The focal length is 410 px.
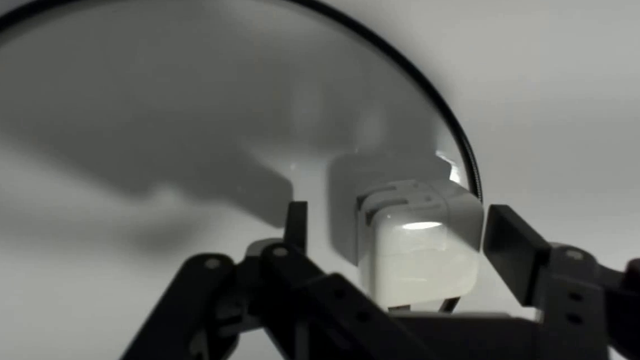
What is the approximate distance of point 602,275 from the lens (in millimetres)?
117

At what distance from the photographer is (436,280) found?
0.547 ft

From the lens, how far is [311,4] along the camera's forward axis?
0.15m

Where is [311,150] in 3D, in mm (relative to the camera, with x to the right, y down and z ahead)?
(-3, -12, 170)

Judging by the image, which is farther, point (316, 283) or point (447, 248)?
point (447, 248)

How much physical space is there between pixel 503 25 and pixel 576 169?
3.29 inches

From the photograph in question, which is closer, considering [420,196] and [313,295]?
[313,295]

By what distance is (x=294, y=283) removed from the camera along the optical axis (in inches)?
3.97

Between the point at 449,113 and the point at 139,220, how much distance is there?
13.6 centimetres

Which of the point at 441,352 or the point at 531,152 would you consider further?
the point at 531,152

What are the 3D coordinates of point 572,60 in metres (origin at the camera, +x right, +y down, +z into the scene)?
(0.109, -0.052, 0.175)

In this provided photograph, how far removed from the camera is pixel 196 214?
0.561 ft

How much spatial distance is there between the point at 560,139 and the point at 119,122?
0.622 ft

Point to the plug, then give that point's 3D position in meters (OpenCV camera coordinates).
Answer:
(421, 264), at (0.040, 0.034, 0.162)

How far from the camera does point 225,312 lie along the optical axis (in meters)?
0.11

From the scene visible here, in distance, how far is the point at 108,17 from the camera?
5.46 inches

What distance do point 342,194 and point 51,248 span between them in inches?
4.69

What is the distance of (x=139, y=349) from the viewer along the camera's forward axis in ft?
0.27
